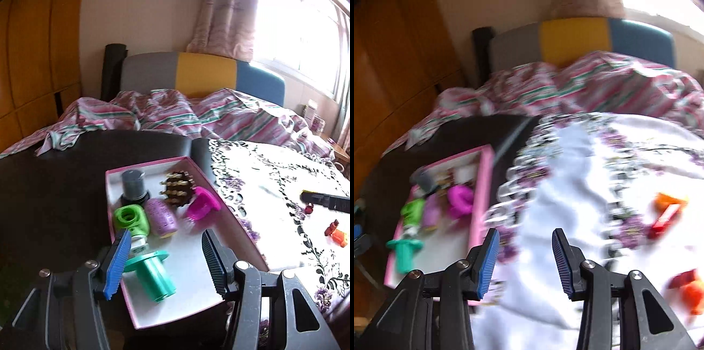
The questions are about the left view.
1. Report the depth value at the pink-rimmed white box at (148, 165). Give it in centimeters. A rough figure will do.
around 36 cm
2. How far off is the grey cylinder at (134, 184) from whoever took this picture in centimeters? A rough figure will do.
around 27 cm
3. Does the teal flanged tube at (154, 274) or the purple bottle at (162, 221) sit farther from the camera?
the purple bottle
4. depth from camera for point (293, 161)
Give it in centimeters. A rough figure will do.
around 52 cm
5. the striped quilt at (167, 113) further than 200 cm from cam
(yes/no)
no
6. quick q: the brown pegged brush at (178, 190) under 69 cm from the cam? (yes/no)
yes
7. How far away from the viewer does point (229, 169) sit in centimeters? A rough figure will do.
around 42 cm
